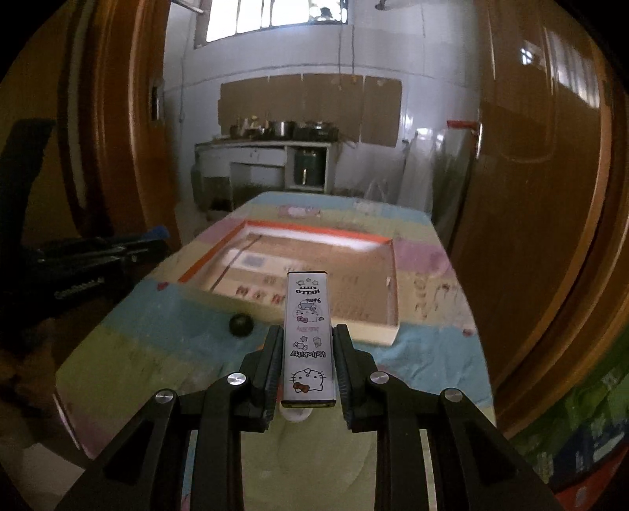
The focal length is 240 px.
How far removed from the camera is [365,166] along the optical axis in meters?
2.00

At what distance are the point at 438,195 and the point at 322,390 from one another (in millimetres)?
1816

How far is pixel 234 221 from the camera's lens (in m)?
0.56

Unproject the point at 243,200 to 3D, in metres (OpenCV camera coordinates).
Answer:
(-0.612, -0.632, 2.127)

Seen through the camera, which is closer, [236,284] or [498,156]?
[236,284]

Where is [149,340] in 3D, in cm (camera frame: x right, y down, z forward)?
(-20.6, 9.2, 25.1)

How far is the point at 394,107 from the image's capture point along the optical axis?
168.8 cm

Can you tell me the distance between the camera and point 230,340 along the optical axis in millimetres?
269

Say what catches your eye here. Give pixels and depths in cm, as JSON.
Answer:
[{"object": "slim case", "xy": [309, 338], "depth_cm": 11.5}, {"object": "shallow cardboard tray", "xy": [377, 334], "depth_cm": 25.9}]

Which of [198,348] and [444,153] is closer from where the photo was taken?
[198,348]

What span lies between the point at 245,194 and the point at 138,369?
6.935ft

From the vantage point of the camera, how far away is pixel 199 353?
24.9 cm

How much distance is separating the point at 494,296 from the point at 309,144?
4.879ft

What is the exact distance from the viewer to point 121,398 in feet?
0.58

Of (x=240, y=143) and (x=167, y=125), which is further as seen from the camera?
(x=167, y=125)

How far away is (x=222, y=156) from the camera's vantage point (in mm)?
1794

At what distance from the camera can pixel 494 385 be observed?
475 millimetres

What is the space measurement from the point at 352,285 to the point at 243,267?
0.570 ft
